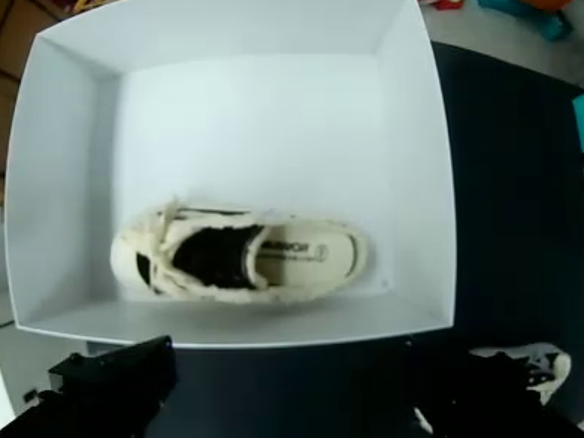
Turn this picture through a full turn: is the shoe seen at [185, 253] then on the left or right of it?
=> left
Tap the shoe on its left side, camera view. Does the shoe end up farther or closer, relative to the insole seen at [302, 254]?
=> closer
